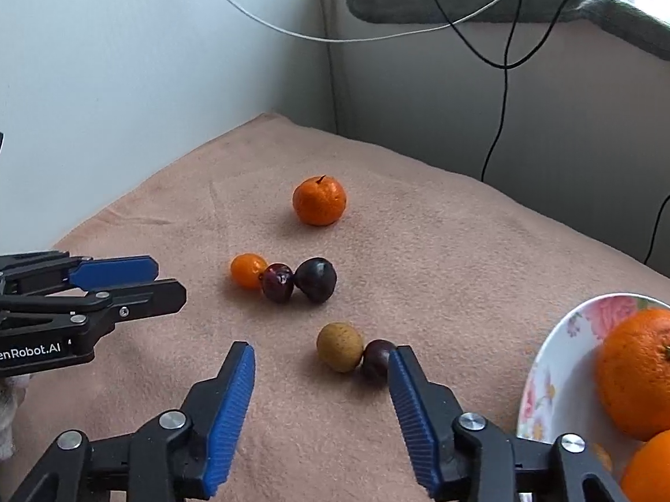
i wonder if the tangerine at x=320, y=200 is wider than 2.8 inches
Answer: No
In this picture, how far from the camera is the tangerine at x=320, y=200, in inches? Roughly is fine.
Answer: 10 inches
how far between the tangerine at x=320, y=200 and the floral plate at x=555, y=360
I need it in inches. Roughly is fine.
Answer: 8 inches
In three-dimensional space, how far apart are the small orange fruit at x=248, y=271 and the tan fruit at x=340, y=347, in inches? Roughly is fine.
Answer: 3 inches
